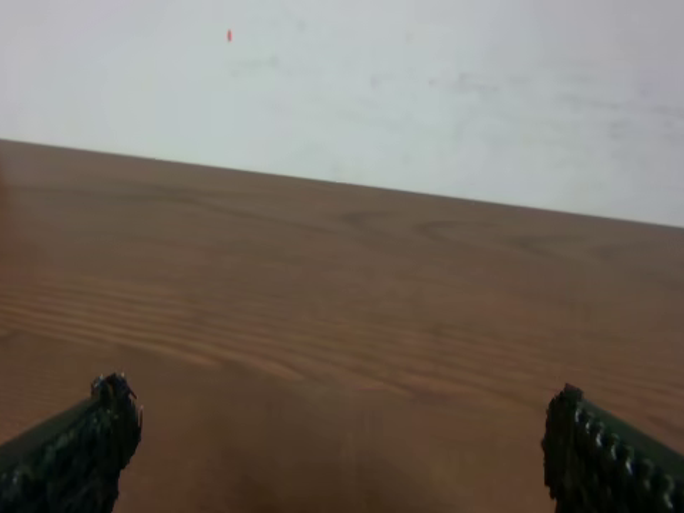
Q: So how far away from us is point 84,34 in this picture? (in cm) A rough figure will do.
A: The camera is 55 centimetres from point 84,34.
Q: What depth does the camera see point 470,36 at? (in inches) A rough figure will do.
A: The camera is 20 inches from point 470,36.
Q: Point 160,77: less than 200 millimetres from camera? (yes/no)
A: No
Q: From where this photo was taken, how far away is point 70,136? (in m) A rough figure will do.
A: It's about 0.62 metres away.
